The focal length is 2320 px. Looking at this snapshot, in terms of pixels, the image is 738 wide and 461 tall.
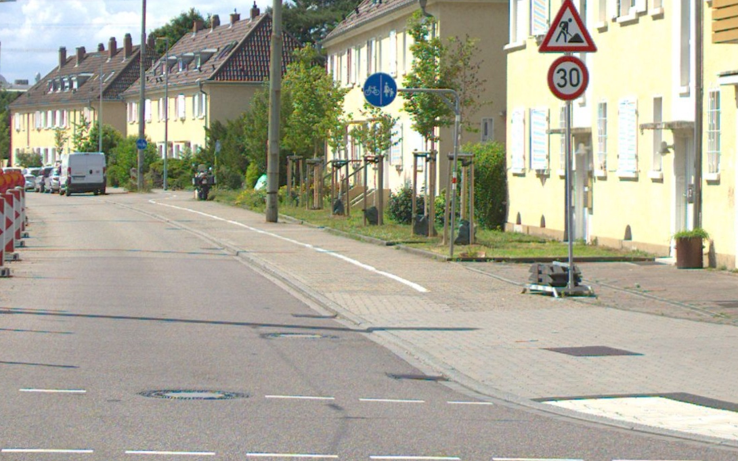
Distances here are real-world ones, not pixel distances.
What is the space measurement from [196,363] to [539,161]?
112 feet

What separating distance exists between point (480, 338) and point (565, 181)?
27.3m

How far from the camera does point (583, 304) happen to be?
28.8m

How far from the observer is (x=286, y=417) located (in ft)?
51.6

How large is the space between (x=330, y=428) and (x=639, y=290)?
57.0ft

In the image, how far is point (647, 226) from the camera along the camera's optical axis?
43533mm

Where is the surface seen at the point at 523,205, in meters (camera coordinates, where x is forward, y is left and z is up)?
(55.40, -3.69, 0.59)

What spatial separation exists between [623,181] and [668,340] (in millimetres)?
22726

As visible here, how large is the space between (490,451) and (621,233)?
3197 cm

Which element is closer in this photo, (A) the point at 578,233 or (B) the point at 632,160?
(B) the point at 632,160

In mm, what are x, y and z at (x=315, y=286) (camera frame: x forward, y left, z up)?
(33125, 764, -798)

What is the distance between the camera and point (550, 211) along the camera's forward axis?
52.4 meters

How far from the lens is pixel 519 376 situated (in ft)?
64.6

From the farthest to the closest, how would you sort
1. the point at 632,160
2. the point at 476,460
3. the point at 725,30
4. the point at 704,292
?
the point at 632,160
the point at 725,30
the point at 704,292
the point at 476,460

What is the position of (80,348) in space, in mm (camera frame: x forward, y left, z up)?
(21140, 2629, -1072)

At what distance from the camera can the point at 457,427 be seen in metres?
15.3

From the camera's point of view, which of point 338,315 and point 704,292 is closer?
point 338,315

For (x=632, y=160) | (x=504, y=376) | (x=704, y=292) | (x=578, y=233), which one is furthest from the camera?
(x=578, y=233)

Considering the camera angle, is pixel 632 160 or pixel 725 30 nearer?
pixel 725 30

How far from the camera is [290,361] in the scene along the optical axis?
67.7ft

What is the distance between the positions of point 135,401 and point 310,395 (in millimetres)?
1685

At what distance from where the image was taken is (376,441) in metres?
14.3

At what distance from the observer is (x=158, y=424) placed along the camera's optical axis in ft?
49.3
